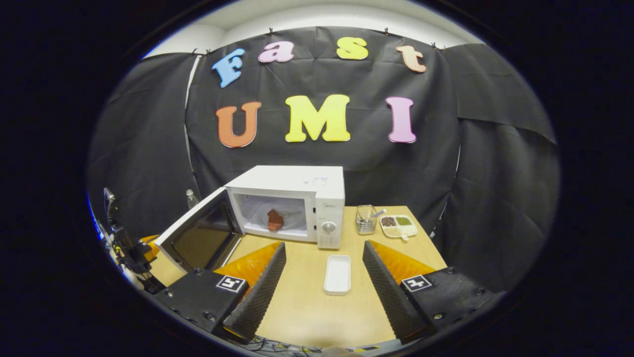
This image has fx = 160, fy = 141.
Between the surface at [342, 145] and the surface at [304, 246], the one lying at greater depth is the surface at [342, 145].
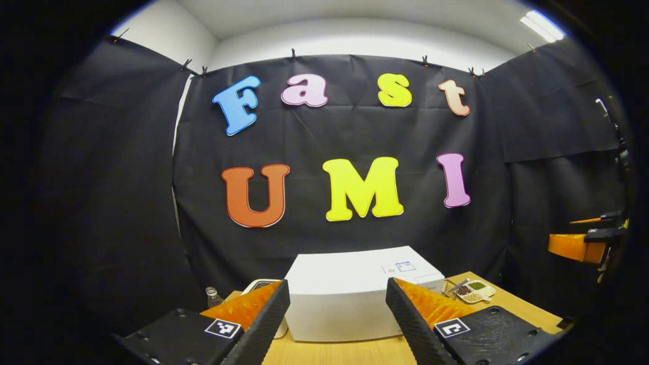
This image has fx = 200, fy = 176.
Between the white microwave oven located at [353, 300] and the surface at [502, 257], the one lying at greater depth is the surface at [502, 257].
